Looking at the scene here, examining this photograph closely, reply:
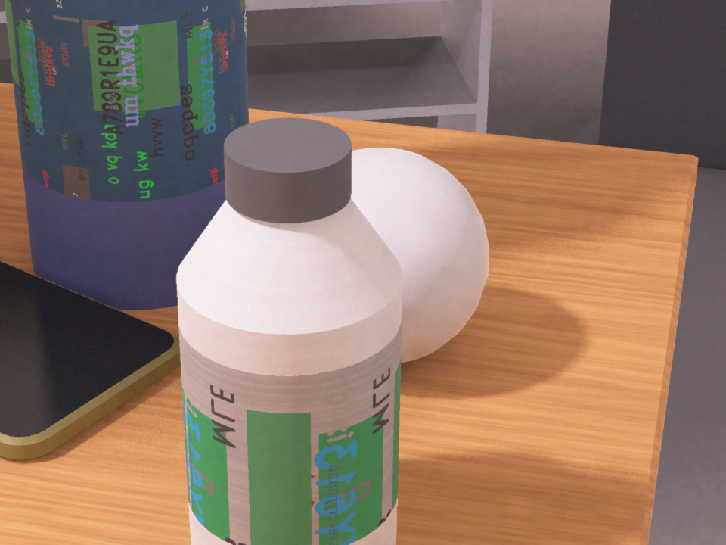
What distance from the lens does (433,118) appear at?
7.198 ft

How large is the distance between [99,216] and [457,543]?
6.52 inches

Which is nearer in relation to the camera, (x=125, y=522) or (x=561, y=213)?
(x=125, y=522)

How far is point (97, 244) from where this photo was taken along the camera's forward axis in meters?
0.537

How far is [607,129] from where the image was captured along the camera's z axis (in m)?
2.074

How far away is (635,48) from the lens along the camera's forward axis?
201.4cm

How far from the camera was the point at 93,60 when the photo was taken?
50.4 cm

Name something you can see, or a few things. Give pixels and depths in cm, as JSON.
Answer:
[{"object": "bottle", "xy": [290, 350], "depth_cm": 38.7}]

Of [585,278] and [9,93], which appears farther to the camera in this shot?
[9,93]

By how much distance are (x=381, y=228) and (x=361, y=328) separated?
0.092 metres

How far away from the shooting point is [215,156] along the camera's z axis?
0.534 m

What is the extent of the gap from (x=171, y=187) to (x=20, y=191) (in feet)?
0.374

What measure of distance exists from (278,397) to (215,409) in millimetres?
19

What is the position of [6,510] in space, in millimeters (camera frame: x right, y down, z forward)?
(-97, 65, 455)

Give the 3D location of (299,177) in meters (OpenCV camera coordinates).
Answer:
(-0.014, -0.022, 0.379)

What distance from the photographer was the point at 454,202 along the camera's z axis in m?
0.492

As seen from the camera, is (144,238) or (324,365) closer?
(324,365)

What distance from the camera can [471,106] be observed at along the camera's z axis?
6.156ft
